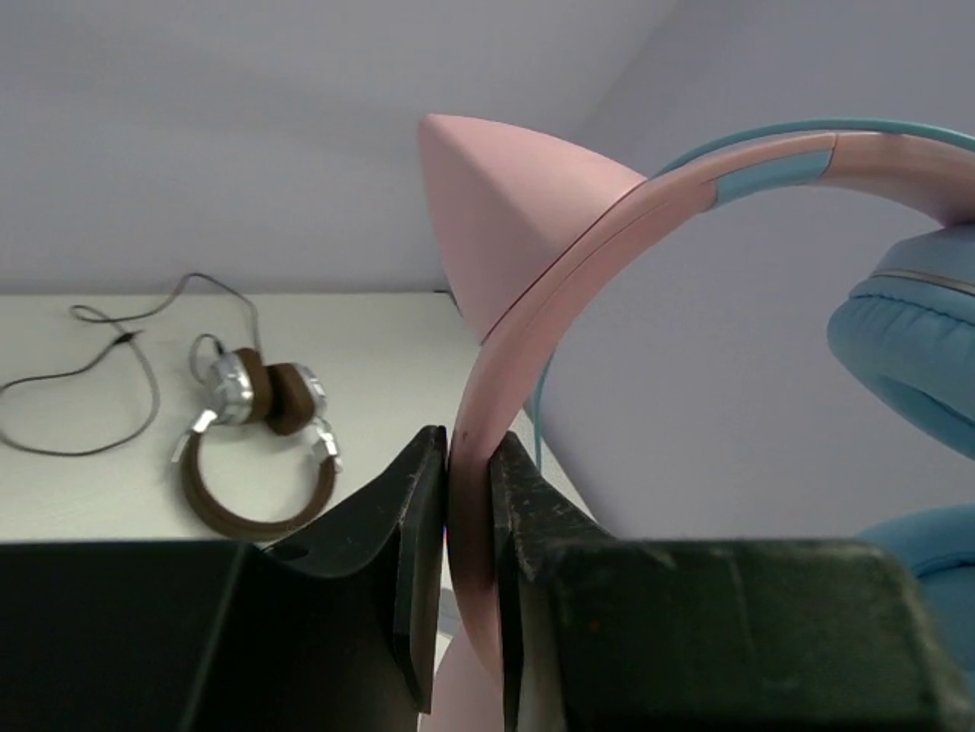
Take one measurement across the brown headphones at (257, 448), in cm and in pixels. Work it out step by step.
Actual span: about 14.6 cm
Edges: (194, 424), (333, 477)
Span in the image = sqrt((333 - 194)^2 + (477 - 424)^2) = 149 px
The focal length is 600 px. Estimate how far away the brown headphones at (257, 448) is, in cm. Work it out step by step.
Depth = focal length * actual span / span in the image = 600 * 14.6 / 149 = 58.8 cm
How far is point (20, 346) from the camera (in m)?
0.545
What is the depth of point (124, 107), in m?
0.494
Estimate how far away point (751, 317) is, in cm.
74.5
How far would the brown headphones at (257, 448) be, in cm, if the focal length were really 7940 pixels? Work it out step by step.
Depth = focal length * actual span / span in the image = 7940 * 14.6 / 149 = 778.0 cm
